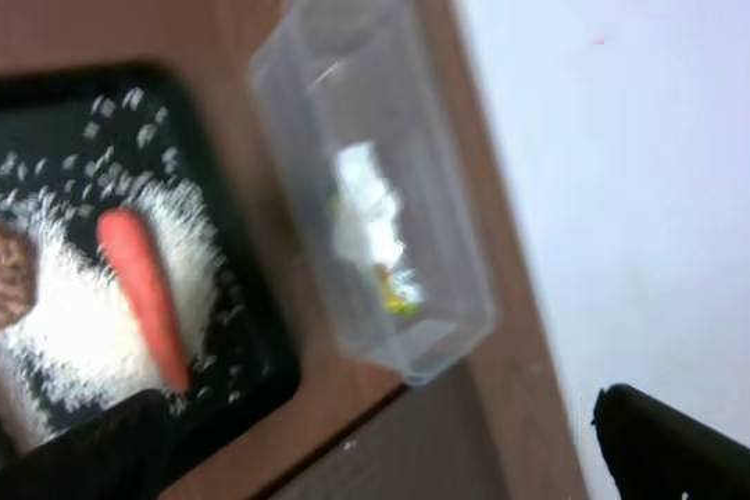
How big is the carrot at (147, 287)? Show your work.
Physical size ≈ 13.3 cm
Edges: (112, 210), (189, 376)
Size in pixels = √((189 − 112)² + (376 − 210)²) = 183 px
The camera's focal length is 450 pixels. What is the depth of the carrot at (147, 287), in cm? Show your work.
Distance from the camera = focal length × physical size ÷ size in pixels = 450 × 13.3 ÷ 183 = 32.7 cm
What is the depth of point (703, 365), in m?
0.56
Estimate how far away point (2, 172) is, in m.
0.28
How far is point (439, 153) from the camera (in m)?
0.42
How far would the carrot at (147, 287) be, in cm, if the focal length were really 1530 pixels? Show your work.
Distance from the camera = focal length × physical size ÷ size in pixels = 1530 × 13.3 ÷ 183 = 111.2 cm
